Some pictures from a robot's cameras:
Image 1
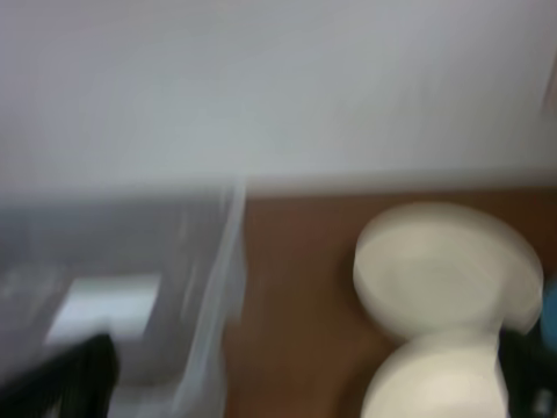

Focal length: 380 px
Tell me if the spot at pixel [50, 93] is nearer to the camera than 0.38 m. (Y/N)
N.
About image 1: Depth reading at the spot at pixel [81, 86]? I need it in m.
Around 0.633 m.
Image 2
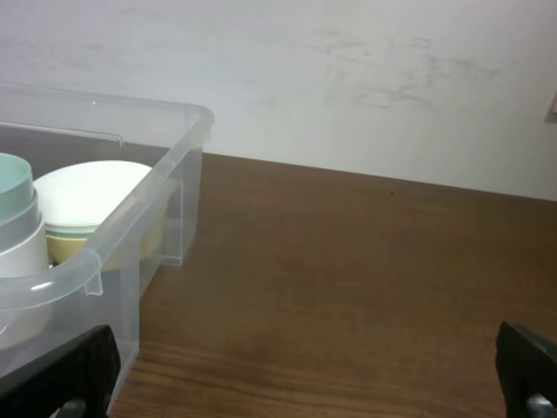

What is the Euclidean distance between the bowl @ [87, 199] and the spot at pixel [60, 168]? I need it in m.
Around 0.067 m.
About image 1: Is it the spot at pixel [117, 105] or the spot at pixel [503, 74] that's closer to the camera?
The spot at pixel [503, 74].
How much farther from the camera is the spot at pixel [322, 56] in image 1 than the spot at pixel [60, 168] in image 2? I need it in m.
0.143 m.
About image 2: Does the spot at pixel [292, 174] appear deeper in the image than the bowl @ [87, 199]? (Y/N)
Y.
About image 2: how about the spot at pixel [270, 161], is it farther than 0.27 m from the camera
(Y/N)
Y.
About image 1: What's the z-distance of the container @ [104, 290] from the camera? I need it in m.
Around 0.524 m.
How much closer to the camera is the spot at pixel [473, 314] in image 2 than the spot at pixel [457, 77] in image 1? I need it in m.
0.205 m.
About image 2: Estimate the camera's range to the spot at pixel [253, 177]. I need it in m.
Around 0.564 m.
